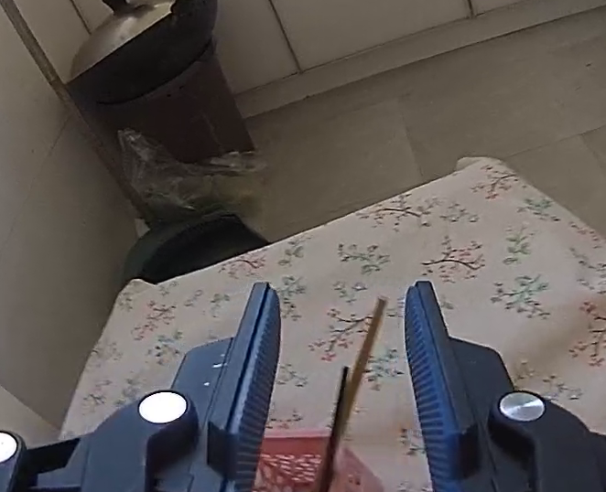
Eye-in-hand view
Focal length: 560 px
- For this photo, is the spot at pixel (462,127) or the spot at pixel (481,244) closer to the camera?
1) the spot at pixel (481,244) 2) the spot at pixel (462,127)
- 1
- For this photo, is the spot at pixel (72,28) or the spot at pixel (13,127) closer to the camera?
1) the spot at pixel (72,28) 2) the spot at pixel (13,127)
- 2
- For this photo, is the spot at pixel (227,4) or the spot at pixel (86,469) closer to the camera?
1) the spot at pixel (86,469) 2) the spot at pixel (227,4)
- 1
